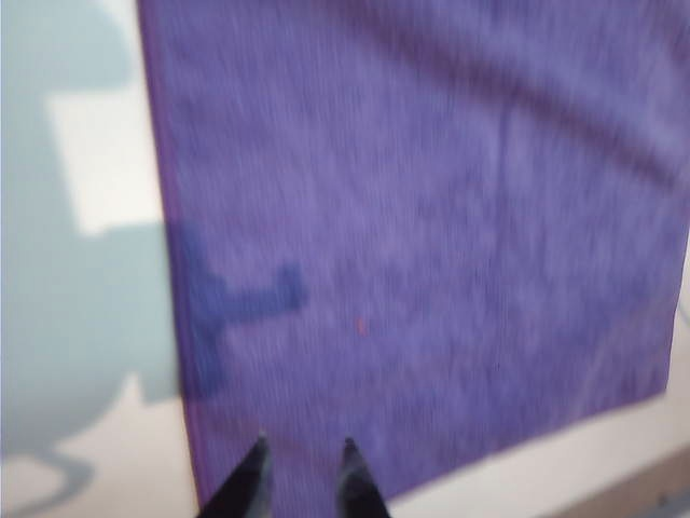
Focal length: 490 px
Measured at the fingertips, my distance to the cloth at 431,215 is 137 millimeters.
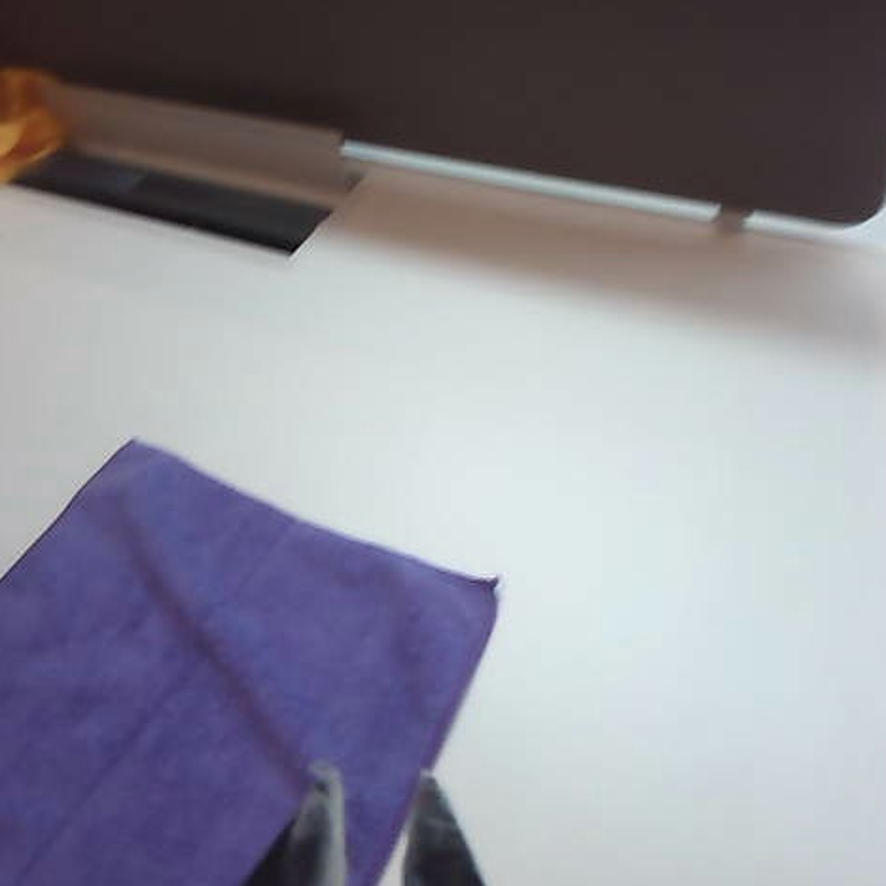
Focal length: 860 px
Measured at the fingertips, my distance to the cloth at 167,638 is 428 millimeters.
